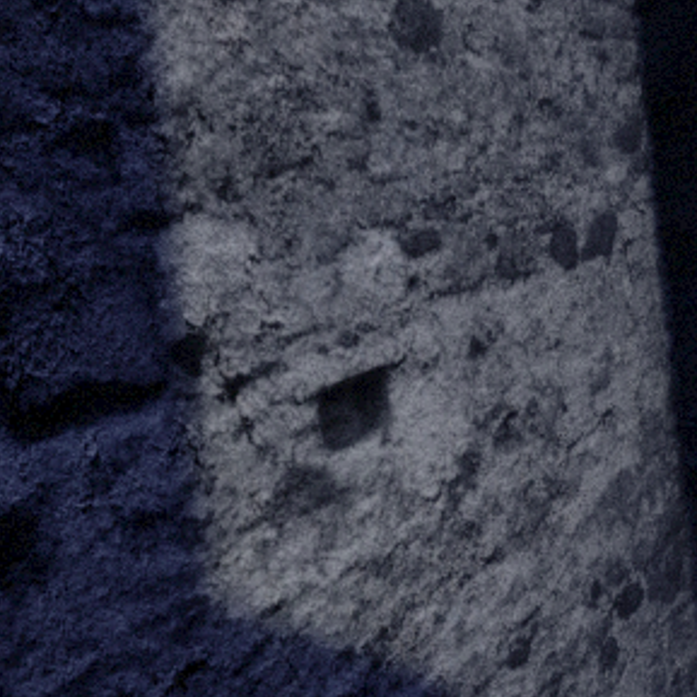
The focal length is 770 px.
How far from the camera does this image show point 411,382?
2079 mm

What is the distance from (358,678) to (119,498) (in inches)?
33.3

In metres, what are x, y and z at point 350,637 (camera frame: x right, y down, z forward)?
(0.00, 0.74, 1.91)

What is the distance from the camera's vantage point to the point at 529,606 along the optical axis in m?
2.44

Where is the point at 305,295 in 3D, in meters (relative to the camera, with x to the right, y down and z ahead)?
(-0.10, -0.12, 1.84)

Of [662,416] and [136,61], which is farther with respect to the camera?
[662,416]

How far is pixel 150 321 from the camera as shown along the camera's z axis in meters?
1.56

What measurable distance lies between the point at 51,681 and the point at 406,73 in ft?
5.46

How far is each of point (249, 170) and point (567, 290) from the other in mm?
1302

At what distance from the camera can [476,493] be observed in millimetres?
2261

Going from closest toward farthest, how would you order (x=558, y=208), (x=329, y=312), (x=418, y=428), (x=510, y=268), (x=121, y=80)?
(x=121, y=80)
(x=329, y=312)
(x=418, y=428)
(x=510, y=268)
(x=558, y=208)

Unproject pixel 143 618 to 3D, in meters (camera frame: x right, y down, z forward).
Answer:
(-0.42, 0.55, 1.52)

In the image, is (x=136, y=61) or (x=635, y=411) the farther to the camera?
(x=635, y=411)

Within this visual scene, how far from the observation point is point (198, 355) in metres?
1.63

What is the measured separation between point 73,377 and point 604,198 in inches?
79.4

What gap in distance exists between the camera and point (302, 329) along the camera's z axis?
1828 millimetres

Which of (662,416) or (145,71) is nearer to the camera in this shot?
(145,71)

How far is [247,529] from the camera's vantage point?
5.58ft

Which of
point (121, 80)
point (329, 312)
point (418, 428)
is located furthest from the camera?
point (418, 428)

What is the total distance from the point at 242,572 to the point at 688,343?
219cm

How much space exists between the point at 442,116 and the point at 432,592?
1317 millimetres

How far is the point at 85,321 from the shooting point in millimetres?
1466

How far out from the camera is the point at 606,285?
9.12ft
